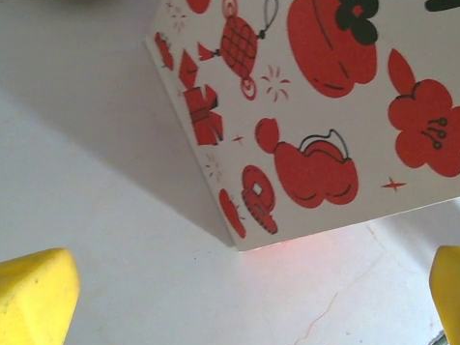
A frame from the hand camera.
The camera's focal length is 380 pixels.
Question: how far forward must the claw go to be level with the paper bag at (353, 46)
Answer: 10.2 cm

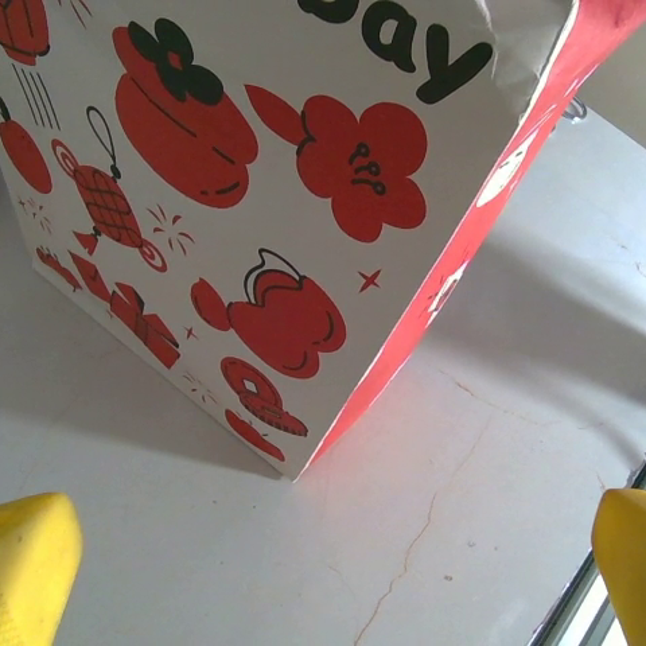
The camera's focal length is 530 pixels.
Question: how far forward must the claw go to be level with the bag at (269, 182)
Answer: 9.0 cm

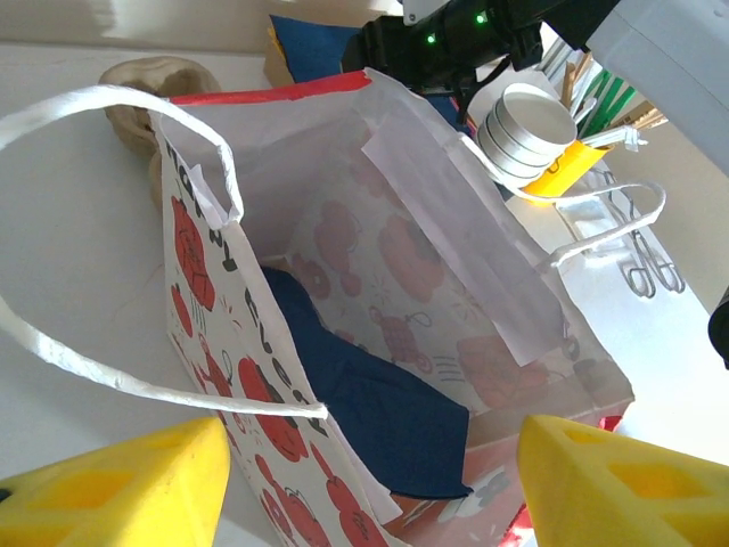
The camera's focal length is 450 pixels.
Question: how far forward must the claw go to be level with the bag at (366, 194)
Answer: 21.4 cm

